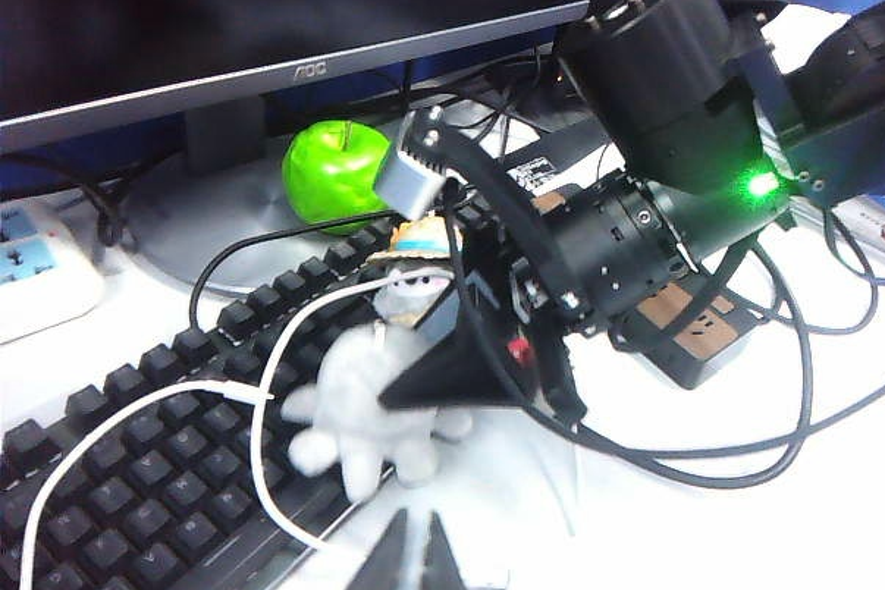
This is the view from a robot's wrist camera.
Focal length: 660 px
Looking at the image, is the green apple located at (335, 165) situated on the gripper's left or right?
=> Pretty sure it's left.
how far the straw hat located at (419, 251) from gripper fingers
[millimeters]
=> Around 278 mm to the straw hat located at (419, 251).
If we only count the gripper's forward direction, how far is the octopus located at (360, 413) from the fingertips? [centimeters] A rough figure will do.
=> 18 cm in the pointing direction.
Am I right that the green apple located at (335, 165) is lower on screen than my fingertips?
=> No.
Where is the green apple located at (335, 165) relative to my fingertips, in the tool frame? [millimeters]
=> Using the gripper's own axes, the move from the fingertips to the green apple located at (335, 165) is 95 mm left, 89 mm down and 364 mm forward.
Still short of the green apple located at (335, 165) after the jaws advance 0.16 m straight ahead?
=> yes
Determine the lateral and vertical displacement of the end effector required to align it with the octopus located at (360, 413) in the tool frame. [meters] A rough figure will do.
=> The sideways and vertical offset from the gripper's axis to the octopus located at (360, 413) is 0.05 m left and 0.14 m down.
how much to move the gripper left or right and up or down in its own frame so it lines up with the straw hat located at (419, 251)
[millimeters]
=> The alignment correction needed for the straw hat located at (419, 251) in the gripper's frame is 28 mm left and 98 mm down.
